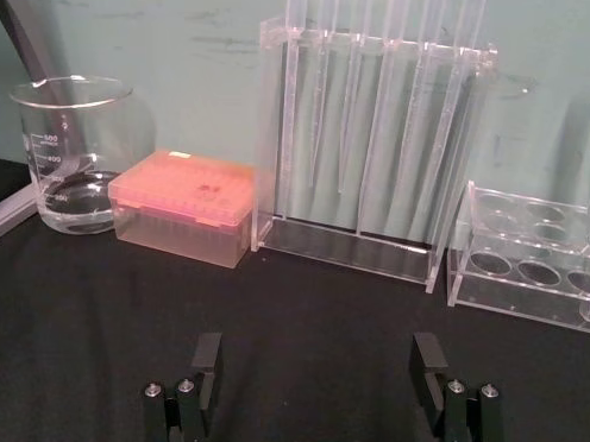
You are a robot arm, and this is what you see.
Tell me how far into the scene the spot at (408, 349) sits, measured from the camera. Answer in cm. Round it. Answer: 32 centimetres
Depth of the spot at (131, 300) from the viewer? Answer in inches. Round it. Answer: 13 inches
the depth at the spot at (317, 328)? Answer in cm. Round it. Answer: 33 centimetres
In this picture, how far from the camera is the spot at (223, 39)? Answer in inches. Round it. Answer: 15 inches
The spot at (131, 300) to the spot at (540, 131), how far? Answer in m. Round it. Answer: 0.33 metres
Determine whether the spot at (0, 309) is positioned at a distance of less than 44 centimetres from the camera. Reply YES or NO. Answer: YES
